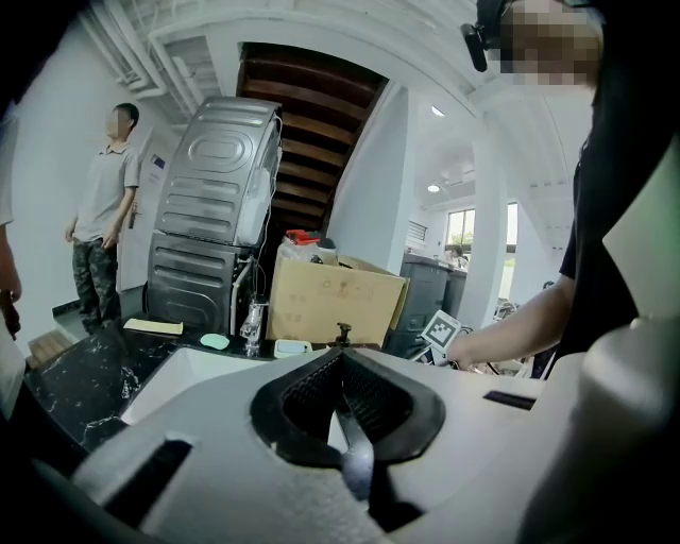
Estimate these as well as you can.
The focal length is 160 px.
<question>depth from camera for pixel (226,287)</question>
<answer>68.8 centimeters</answer>
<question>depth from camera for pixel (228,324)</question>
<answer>71.0 centimeters</answer>
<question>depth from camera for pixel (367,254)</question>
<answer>116.6 centimeters</answer>
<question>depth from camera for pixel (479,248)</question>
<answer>106.6 centimeters</answer>
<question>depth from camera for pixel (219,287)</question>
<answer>67.5 centimeters</answer>
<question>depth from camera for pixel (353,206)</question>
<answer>165.4 centimeters</answer>
